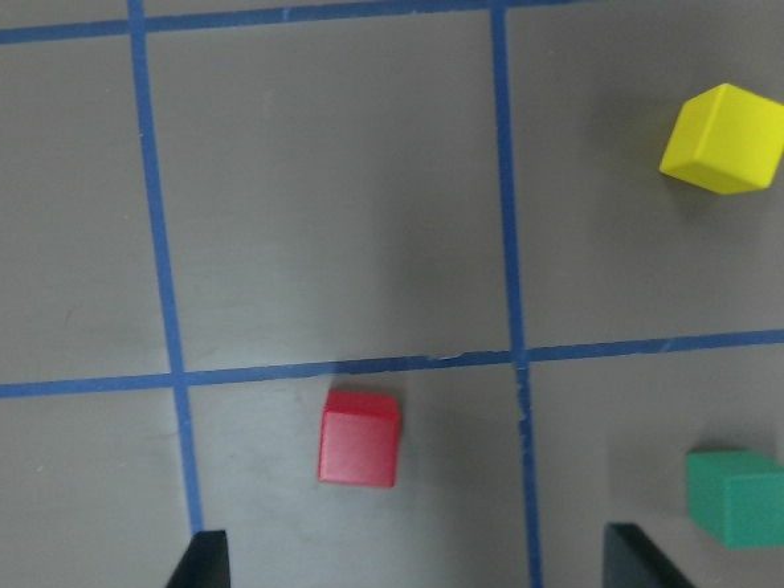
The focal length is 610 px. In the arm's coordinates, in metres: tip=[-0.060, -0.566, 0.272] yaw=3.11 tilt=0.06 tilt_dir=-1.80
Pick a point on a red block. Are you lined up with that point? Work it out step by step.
Red block: at (362, 423)
Where the gripper would land: (380, 383)
Gap right in the picture ≈ -0.012 m
Gap up in the picture ≈ -0.017 m
Picture right, in the arm's axes = (cos(yaw), sin(yaw)) = (cos(3.11), sin(3.11)) = (-1.000, 0.032)
Picture up, in the arm's axes = (-sin(yaw), cos(yaw)) = (-0.032, -1.000)
Move = gap right × picture right + gap up × picture up = -0.012 × (-1.000, 0.032) + (-0.017) × (-0.032, -1.000) = (0.013, 0.017) m
Goal = tip + move = (-0.060, -0.566) + (0.013, 0.017) = (-0.047, -0.549) m
Length of the move = √(0.013² + 0.017²) = 0.021 m
Lined up (within 0.02 m)? 0.021 ≥ 0.02, so no
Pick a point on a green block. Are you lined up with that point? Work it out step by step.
Green block: at (735, 489)
Where the gripper would land: (380, 383)
Gap right in the picture ≈ 0.221 m
Gap up in the picture ≈ -0.064 m
Picture right, in the arm's axes = (cos(yaw), sin(yaw)) = (cos(3.11), sin(3.11)) = (-1.000, 0.032)
Picture up, in the arm's axes = (-sin(yaw), cos(yaw)) = (-0.032, -1.000)
Move = gap right × picture right + gap up × picture up = 0.221 × (-1.000, 0.032) + (-0.064) × (-0.032, -1.000) = (-0.219, 0.071) m
Goal = tip + move = (-0.060, -0.566) + (-0.219, 0.071) = (-0.279, -0.495) m
Length of the move = √((-0.219)² + 0.071²) = 0.230 m
Lined up (within 0.02 m)? 0.230 ≥ 0.02, so no
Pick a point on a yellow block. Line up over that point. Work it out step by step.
Yellow block: at (726, 142)
Where the gripper would land: (380, 383)
Gap right in the picture ≈ 0.207 m
Gap up in the picture ≈ 0.150 m
Picture right, in the arm's axes = (cos(yaw), sin(yaw)) = (cos(3.11), sin(3.11)) = (-1.000, 0.032)
Picture up, in the arm's axes = (-sin(yaw), cos(yaw)) = (-0.032, -1.000)
Move = gap right × picture right + gap up × picture up = 0.207 × (-1.000, 0.032) + 0.150 × (-0.032, -1.000) = (-0.212, -0.143) m
Goal = tip + move = (-0.060, -0.566) + (-0.212, -0.143) = (-0.272, -0.709) m
Length of the move = √((-0.212)² + (-0.143)²) = 0.256 m
Lined up already (within 0.02 m)? 0.256 ≥ 0.02, so no
